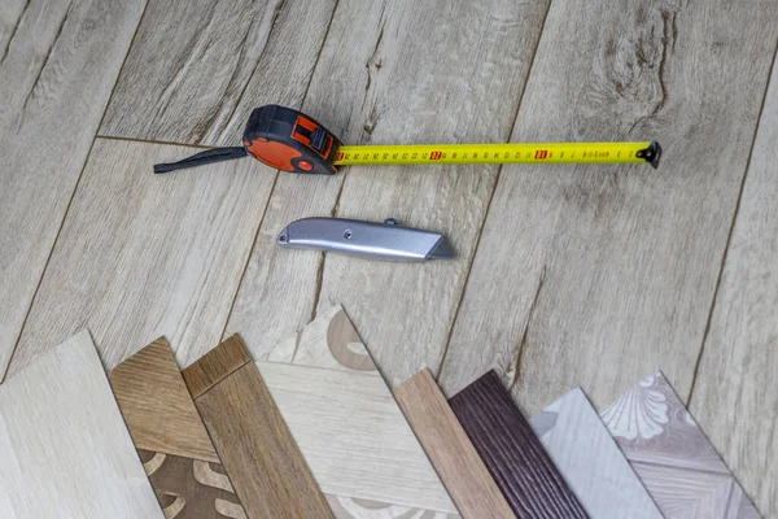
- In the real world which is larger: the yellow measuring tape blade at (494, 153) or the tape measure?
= tape measure
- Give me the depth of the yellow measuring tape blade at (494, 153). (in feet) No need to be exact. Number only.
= 4
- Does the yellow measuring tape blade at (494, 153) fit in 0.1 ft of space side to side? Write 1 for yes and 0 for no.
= 1
